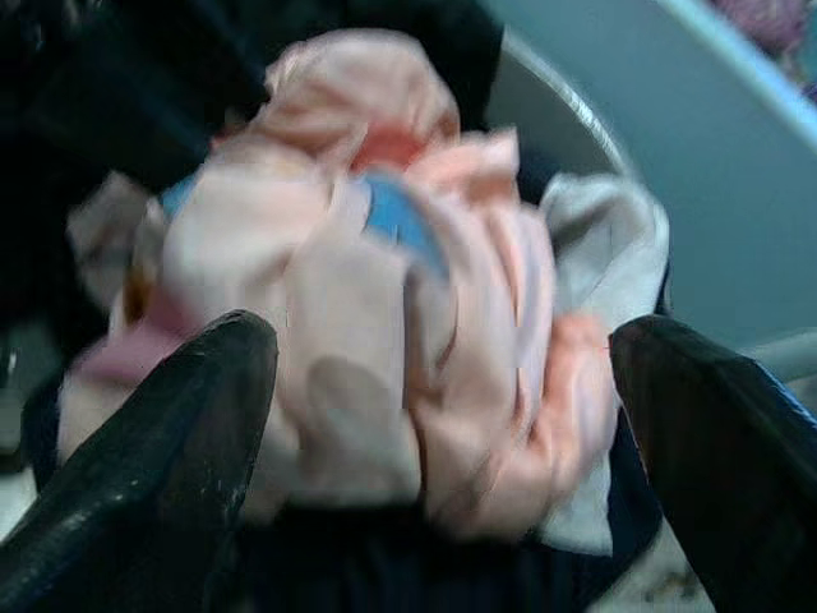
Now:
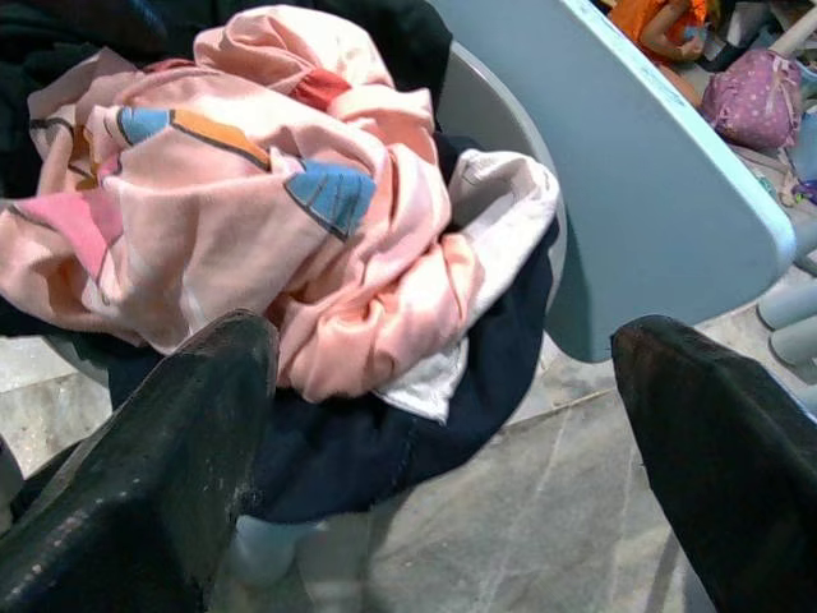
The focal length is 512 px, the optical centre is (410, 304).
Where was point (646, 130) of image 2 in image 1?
[749, 133]
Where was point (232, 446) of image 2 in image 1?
on the gripper
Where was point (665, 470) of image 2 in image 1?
on the gripper
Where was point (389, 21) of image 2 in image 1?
[429, 18]
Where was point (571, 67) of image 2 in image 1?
[652, 59]
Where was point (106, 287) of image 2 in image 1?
hidden
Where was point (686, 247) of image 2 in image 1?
[793, 258]
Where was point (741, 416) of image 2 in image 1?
on the gripper
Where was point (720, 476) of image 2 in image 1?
on the gripper
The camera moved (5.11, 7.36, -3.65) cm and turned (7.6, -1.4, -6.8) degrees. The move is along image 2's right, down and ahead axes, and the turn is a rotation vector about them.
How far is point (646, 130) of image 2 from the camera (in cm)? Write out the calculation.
Same point in image 1: (749, 133)
Lens distortion: small
Corrected for the turn = (749, 133) rotated by (-7.6, 1.4, 6.8) degrees = (771, 244)
Parallax in x = 771 - 646 = 125 px
Pixels from centre = 771 - 410 = 361 px
Depth = (focal length · move right - pixels from centre · move ahead) / parallax = (512 · 5.11 - 361 · (-3.65)) / 125 = (2616.32 - (-1317.65)) / 125 = 3933.97 / 125 = 31.5 cm
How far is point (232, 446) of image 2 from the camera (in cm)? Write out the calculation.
Same point in image 1: it moves with the camera, so can't triangulate
Depth by eye ≈ 7.8 cm
